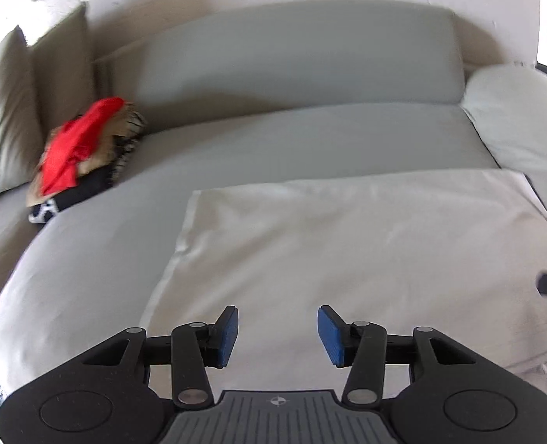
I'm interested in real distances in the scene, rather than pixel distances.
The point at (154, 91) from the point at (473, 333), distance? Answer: About 777mm
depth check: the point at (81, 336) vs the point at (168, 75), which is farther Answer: The point at (168, 75)
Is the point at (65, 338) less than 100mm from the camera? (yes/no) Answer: No
